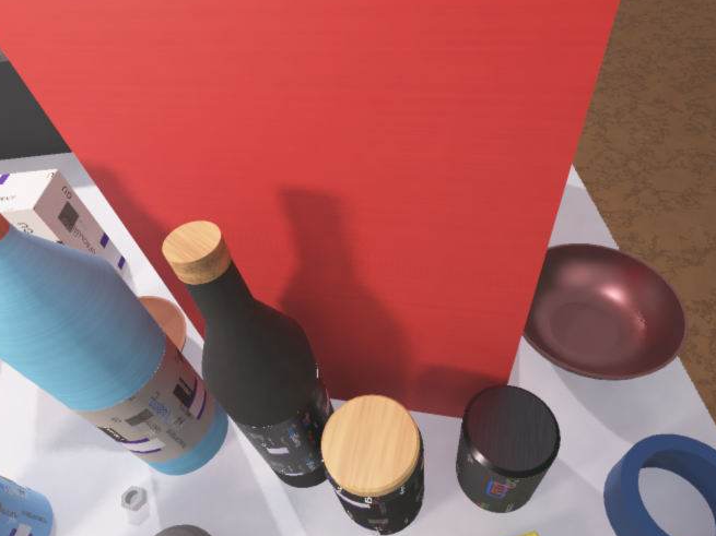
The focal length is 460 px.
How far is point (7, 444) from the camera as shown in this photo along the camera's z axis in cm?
50.9

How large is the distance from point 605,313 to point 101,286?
1.656 feet

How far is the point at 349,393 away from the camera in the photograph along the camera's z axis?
0.478m

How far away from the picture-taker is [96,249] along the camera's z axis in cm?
60.7

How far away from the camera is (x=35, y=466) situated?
0.489m

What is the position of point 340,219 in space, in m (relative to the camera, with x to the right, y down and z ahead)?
(-0.010, -0.029, 0.286)

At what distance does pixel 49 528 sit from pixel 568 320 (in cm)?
57.0

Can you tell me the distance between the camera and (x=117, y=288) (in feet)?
1.059

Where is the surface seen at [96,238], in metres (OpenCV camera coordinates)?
(-0.335, -0.037, 0.609)

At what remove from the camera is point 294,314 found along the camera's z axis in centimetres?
38.3

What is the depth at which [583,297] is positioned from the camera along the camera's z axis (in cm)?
54.0

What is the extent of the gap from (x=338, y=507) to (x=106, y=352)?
25.0cm

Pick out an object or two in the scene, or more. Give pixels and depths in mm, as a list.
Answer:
- can (505, 448): 337 mm
- bottle (84, 338): 302 mm
- jar (375, 463): 321 mm

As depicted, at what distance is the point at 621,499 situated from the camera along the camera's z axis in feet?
1.193

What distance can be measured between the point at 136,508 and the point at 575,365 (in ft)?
1.514
